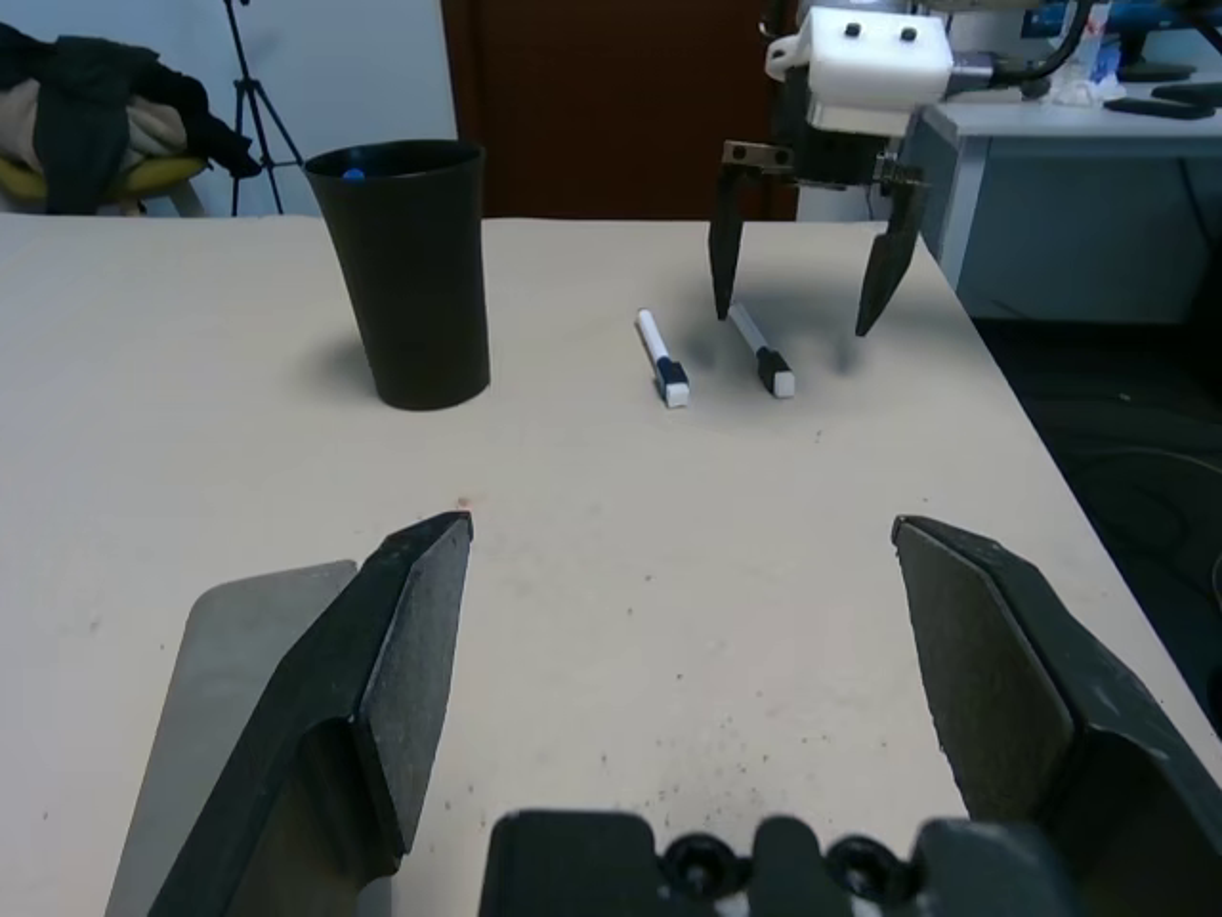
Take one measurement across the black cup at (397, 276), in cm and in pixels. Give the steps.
True size ≈ 13.4 cm
Opposite edges: (393, 141), (402, 408)
Apparent size = √((402 − 393)² + (408 − 141)²) = 267 px
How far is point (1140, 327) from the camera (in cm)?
179.0
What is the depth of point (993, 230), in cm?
165.0
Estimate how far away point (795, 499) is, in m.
0.304
